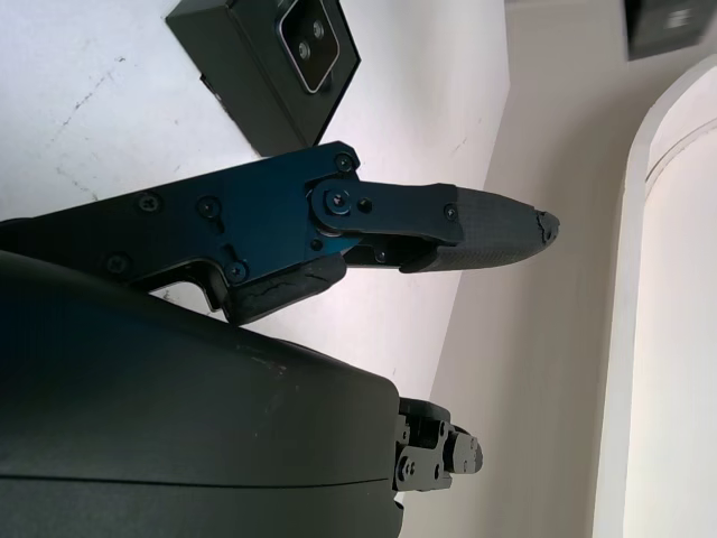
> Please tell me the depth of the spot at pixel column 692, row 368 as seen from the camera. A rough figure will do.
73 cm.
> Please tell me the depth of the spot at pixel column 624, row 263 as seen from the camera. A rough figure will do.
71 cm.
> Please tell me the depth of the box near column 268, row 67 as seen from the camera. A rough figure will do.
21 cm.
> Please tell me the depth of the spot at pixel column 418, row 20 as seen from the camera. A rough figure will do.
47 cm.
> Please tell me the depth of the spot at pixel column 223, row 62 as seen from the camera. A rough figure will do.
21 cm.
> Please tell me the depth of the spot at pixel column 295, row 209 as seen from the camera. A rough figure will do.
8 cm.
